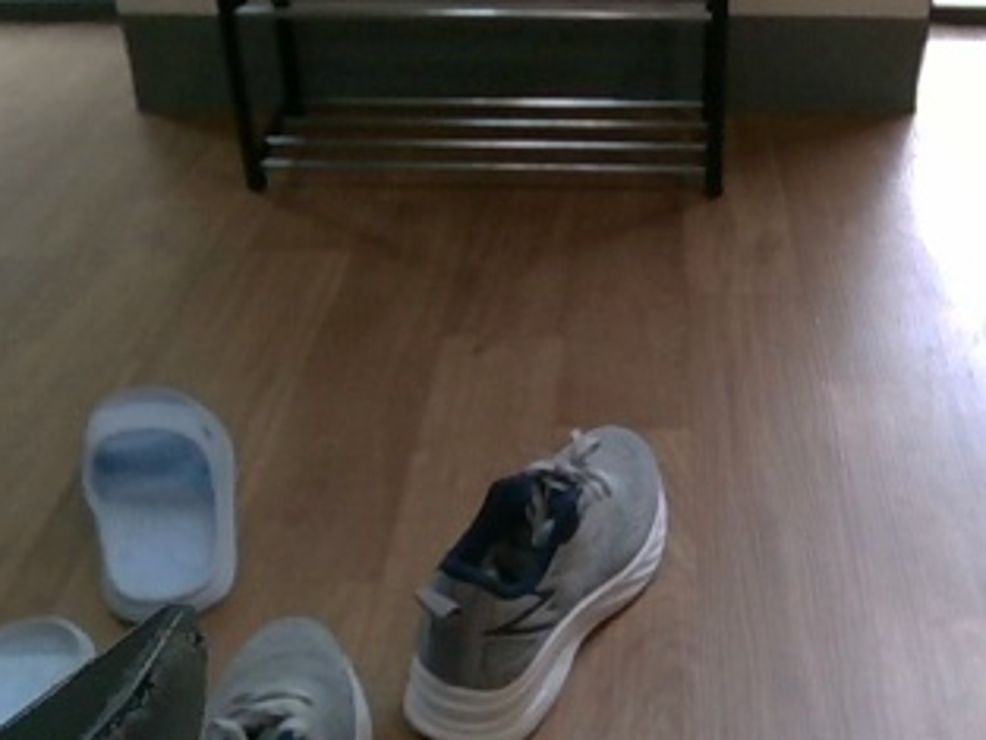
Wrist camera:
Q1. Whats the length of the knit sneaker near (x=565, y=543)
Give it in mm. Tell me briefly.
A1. Roughly 229 mm.

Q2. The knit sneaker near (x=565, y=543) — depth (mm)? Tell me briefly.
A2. 712 mm or so.

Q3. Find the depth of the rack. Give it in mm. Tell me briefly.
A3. 1449 mm, roughly.

